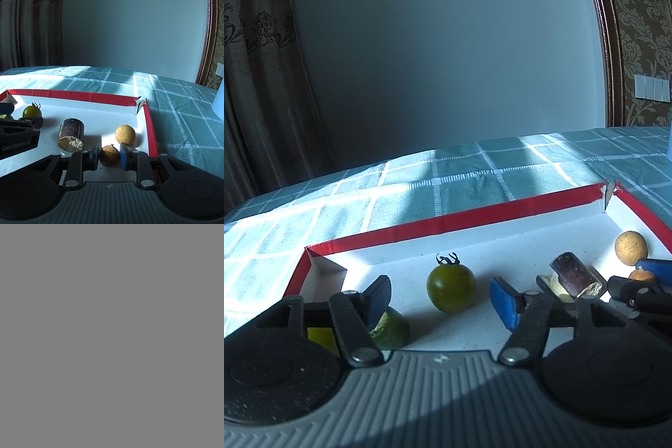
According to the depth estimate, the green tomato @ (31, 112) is 6.6 inches from the camera.
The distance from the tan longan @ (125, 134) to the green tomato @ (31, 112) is 5.6 inches.
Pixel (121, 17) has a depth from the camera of 31.2 inches.
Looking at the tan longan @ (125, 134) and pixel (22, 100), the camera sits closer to the tan longan @ (125, 134).
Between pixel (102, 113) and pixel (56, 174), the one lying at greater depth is pixel (102, 113).
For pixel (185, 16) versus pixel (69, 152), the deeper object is pixel (185, 16).
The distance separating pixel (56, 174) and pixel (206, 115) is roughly 14.0 inches.
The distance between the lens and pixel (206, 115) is 10.9 inches.
